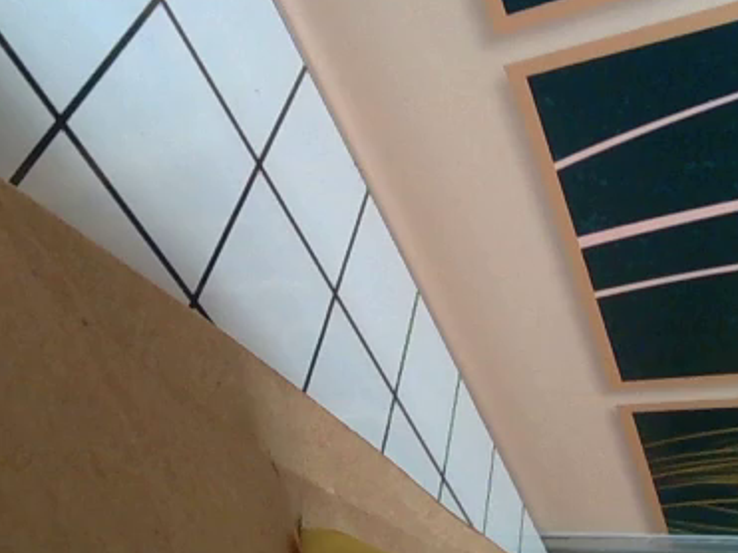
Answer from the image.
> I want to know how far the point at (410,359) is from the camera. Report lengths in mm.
Looks like 570mm.
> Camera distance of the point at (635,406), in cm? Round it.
Around 71cm.
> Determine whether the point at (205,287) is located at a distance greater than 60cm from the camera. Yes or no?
no
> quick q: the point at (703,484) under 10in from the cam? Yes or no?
no
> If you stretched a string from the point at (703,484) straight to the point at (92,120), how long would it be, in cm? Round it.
Just about 68cm.
